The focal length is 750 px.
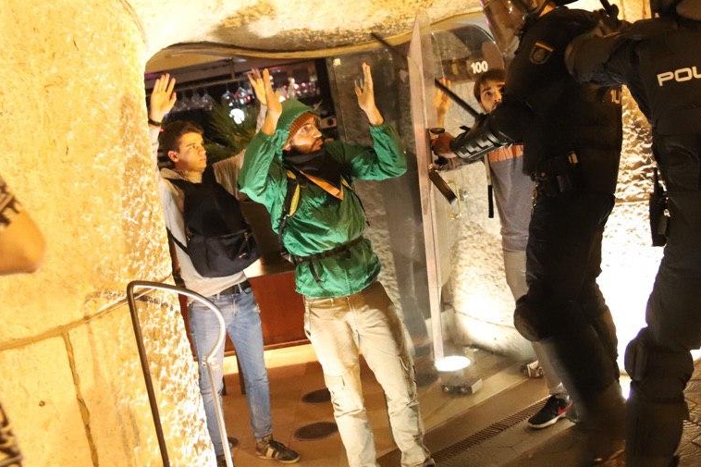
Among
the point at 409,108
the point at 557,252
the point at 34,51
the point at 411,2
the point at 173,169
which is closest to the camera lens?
the point at 34,51

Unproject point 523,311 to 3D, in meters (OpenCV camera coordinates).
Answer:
(0.75, 0.33, 3.31)

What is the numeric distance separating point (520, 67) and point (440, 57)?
2390mm

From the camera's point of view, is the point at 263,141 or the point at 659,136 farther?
the point at 263,141

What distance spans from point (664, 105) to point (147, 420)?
81.2 inches

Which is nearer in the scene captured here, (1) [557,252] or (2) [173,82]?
(1) [557,252]

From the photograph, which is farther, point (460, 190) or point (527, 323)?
point (460, 190)

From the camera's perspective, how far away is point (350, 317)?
3809mm

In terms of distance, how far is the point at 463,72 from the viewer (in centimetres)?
533

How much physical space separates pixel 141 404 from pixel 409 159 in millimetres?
3158

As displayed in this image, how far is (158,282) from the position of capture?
263 cm

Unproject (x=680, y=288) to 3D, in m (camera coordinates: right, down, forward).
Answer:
(1.10, 0.18, 2.55)

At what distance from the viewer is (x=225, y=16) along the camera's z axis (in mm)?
3289

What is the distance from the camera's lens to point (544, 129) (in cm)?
317

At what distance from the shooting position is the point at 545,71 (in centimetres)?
306

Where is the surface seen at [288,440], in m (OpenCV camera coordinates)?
(-0.41, 1.34, 5.02)

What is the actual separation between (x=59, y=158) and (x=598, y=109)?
213 centimetres

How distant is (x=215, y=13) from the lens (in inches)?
127

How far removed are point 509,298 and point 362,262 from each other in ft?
6.81

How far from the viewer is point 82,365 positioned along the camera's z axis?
2.53 metres

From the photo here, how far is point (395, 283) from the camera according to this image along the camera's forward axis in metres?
5.61

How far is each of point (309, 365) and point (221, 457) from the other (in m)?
1.69

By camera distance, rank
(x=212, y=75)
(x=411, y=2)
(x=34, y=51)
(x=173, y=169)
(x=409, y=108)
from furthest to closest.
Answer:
1. (x=212, y=75)
2. (x=409, y=108)
3. (x=173, y=169)
4. (x=411, y=2)
5. (x=34, y=51)
